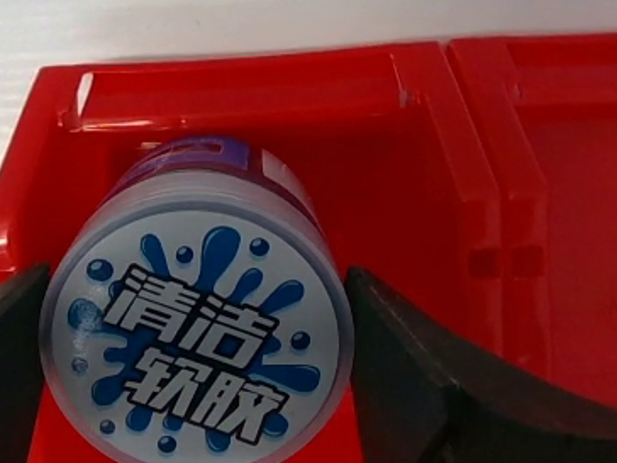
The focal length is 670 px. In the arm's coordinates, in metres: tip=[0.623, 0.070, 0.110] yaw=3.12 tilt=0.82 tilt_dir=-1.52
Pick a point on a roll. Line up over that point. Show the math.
Roll: pixel (195, 341)
Going straight down, the gripper lands at: (197, 282)
Gap right in the picture ≈ 0.003 m
Gap up in the picture ≈ -0.007 m
Picture right, in the arm's axes = (cos(yaw), sin(yaw)) = (cos(3.12), sin(3.12)) = (-1.000, 0.022)
Picture up, in the arm's axes = (-sin(yaw), cos(yaw)) = (-0.022, -1.000)
Move = gap right · picture right + gap up · picture up = 0.003 · (-1.000, 0.022) + (-0.007) · (-0.022, -1.000) = (-0.003, 0.007) m
Target = tip + move = (0.623, 0.070) + (-0.003, 0.007) = (0.620, 0.077) m
Distance to move = √((-0.003)² + 0.007²) = 0.008 m
Lined up to begin with (within 0.02 m)? 0.008 < 0.02, so yes
